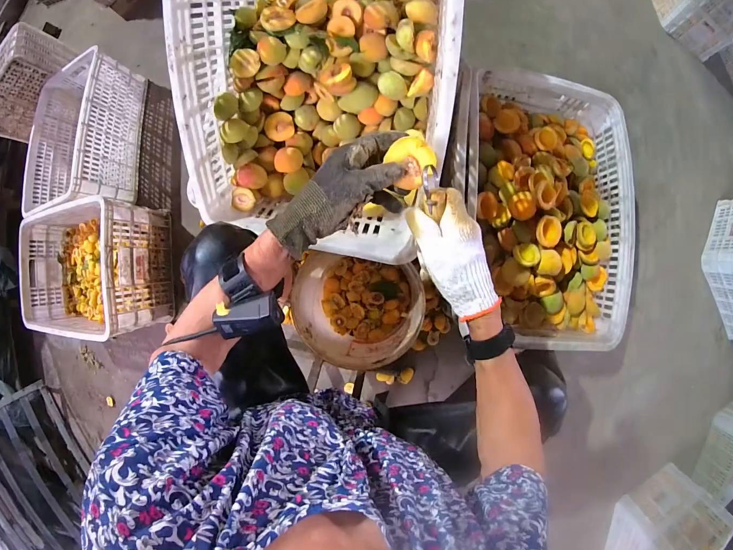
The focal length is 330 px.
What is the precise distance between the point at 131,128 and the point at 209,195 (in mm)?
776

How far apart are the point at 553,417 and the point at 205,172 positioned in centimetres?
63.6

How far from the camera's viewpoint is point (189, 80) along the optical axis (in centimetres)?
36.2

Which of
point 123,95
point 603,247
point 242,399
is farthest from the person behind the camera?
point 123,95

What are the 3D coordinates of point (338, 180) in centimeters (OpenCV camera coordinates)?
(-2.7, -9.5, 32.4)

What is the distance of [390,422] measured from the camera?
0.486 m

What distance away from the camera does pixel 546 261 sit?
0.544 m

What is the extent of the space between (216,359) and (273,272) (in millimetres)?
130

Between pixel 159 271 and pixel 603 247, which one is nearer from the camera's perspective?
pixel 603 247

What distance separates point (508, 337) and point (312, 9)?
1.725 ft

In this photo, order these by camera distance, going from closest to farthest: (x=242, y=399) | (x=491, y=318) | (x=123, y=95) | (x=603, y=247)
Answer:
(x=491, y=318) → (x=242, y=399) → (x=603, y=247) → (x=123, y=95)

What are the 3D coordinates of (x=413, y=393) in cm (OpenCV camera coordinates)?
(13.4, 32.7, 87.2)

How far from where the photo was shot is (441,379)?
0.871 meters

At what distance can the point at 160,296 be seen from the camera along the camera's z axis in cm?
85.6

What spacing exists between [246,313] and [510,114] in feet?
2.052

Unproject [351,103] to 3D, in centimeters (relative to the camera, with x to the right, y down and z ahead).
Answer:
(-2.0, -29.1, 51.0)

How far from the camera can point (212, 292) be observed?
33.1 centimetres

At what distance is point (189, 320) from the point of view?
328 millimetres

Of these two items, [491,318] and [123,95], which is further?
[123,95]

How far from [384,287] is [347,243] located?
0.340 metres

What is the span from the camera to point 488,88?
2.036 feet

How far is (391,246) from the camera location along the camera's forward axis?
20.48 inches

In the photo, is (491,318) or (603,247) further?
(603,247)
